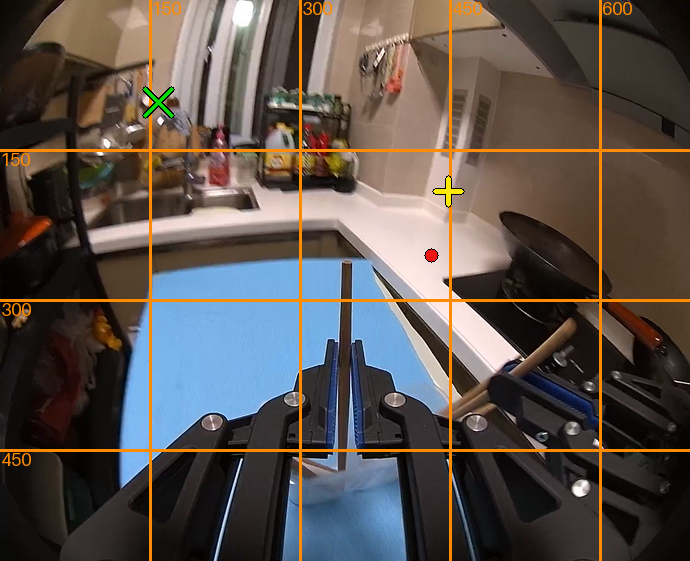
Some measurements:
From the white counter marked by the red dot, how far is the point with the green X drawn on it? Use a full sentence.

The estimated distance from the point with the green X drawn on it to the white counter marked by the red dot is 51.0 in.

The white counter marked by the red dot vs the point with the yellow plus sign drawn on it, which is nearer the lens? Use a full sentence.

Of the white counter marked by the red dot and the point with the yellow plus sign drawn on it, the one in front from the camera's view is the white counter marked by the red dot.

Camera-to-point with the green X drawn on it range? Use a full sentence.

The estimated depth of the point with the green X drawn on it from the camera is 29.7 in.

